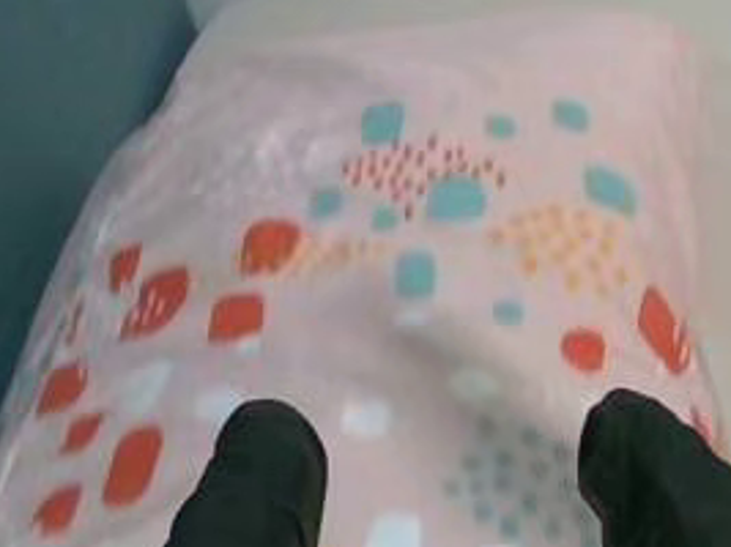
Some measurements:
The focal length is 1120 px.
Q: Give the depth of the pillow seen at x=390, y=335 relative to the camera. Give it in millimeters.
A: I'd estimate 421mm.
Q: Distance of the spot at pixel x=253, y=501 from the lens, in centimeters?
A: 8.6cm or so.
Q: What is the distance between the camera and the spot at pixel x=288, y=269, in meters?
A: Roughly 0.463m.
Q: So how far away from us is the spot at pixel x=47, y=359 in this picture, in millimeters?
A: The camera is 496mm from the spot at pixel x=47, y=359.
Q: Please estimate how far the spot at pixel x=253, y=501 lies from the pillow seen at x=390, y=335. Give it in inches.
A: Best guess: 13.2in.
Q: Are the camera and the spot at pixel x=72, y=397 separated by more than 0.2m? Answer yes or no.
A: Yes
